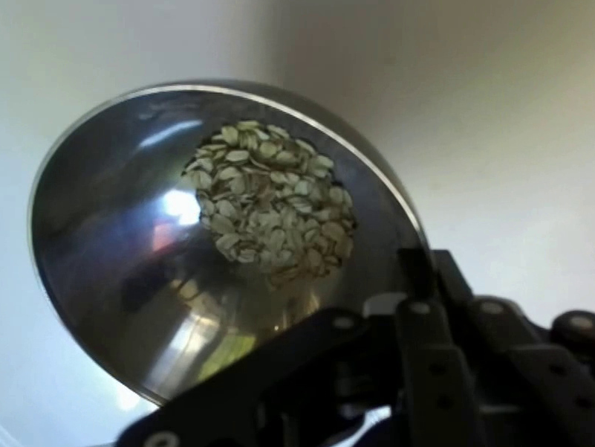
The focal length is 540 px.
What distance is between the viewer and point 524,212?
0.660ft

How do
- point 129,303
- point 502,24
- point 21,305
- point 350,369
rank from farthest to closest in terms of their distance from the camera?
point 21,305
point 129,303
point 502,24
point 350,369

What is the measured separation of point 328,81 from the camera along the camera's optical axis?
0.645 ft

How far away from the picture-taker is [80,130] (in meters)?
0.161

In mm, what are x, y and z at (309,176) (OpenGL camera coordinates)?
(4, 16, -189)

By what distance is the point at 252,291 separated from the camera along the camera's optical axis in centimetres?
20.5

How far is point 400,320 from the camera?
4.76 inches

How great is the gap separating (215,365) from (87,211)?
69mm

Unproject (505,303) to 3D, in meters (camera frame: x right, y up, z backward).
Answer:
(0.050, -0.019, -0.128)

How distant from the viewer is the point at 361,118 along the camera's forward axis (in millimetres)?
200

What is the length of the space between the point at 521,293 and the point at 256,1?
15.2cm

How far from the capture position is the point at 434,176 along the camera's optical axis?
0.204 metres

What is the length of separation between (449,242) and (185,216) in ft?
0.339

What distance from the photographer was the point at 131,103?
16.0cm

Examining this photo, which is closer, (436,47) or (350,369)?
(350,369)

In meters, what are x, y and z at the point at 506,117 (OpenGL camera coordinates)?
(0.072, 0.037, -0.185)

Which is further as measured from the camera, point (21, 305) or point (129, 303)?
point (21, 305)

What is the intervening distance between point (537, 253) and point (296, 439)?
14.1 centimetres

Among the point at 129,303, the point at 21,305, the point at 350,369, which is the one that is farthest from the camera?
the point at 21,305

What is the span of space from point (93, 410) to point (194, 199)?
210 mm

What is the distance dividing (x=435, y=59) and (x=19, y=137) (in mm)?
184

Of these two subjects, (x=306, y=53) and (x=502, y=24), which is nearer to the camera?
(x=502, y=24)

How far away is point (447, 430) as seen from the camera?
0.259 ft
